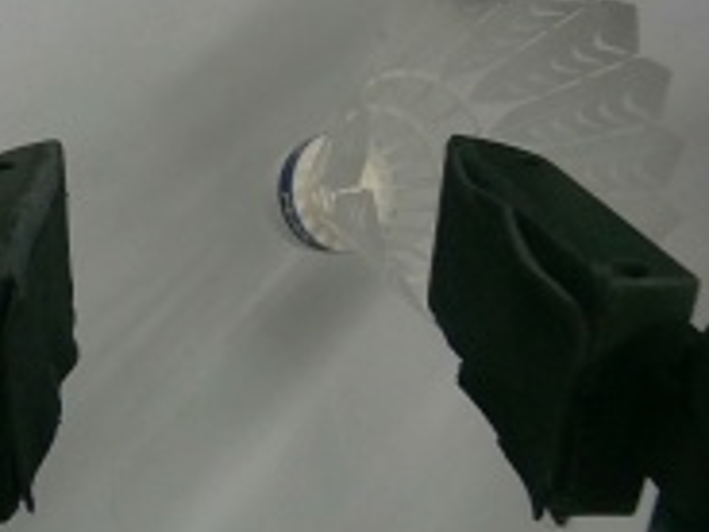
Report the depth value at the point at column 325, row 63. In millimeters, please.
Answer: 259 millimeters
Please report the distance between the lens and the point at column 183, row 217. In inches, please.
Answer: 8.6 inches
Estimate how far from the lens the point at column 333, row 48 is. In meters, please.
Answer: 0.264 meters
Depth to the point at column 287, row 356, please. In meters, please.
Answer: 0.213 meters
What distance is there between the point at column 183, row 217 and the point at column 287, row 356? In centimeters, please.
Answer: 4.6 centimeters
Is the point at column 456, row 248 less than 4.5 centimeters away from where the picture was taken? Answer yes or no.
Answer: no
